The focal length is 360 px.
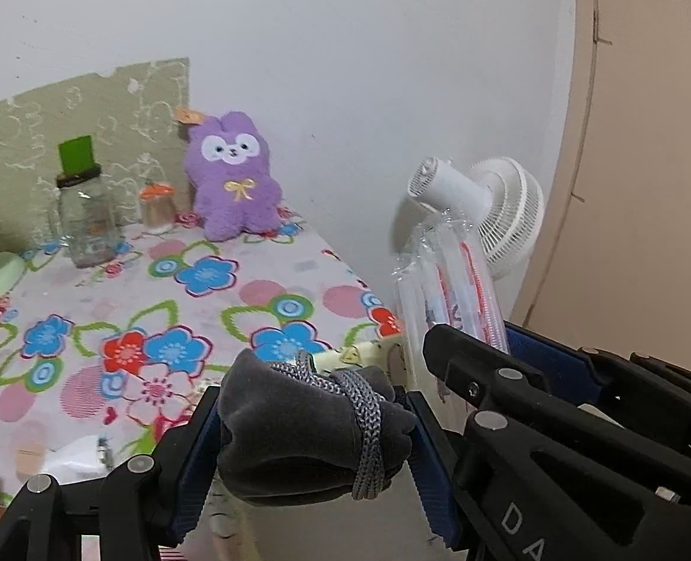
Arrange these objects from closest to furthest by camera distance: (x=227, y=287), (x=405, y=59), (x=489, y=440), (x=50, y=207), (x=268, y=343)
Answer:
(x=489, y=440), (x=268, y=343), (x=227, y=287), (x=50, y=207), (x=405, y=59)

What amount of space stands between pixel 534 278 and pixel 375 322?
1013mm

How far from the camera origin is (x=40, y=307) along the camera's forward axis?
0.347 meters

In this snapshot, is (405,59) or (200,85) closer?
(200,85)

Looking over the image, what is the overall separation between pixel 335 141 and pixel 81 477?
67.7cm

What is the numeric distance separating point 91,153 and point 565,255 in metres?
1.244

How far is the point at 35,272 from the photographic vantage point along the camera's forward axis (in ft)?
1.355

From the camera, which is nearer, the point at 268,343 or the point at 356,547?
the point at 356,547

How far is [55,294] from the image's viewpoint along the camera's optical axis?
37.4 centimetres

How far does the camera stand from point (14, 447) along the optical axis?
0.188 meters

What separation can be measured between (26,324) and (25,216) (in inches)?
10.80

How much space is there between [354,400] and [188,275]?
1.313ft

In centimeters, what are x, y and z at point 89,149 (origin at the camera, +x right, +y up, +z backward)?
(-34.0, 18.5, -37.9)

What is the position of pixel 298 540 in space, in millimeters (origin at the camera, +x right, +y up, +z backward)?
(-25, -160, -181)

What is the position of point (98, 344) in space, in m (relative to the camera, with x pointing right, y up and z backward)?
(-0.257, -0.065, -0.312)

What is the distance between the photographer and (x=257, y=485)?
0.081 m

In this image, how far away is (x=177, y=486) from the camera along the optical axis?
0.064m

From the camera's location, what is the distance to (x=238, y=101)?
1.834ft

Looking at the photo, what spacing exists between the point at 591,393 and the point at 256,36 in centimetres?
65.7

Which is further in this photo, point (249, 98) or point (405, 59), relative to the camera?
point (405, 59)

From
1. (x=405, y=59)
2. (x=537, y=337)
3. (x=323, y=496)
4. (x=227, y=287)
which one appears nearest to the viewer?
(x=323, y=496)

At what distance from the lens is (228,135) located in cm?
52.1

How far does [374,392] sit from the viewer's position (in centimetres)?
9.2
